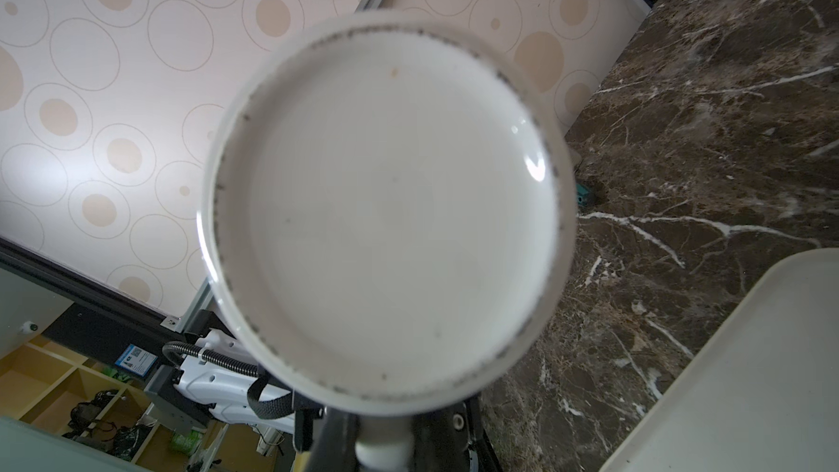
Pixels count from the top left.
Input: From this vantage point, how far off is the handle at (x=383, y=451) in m?
Output: 0.071
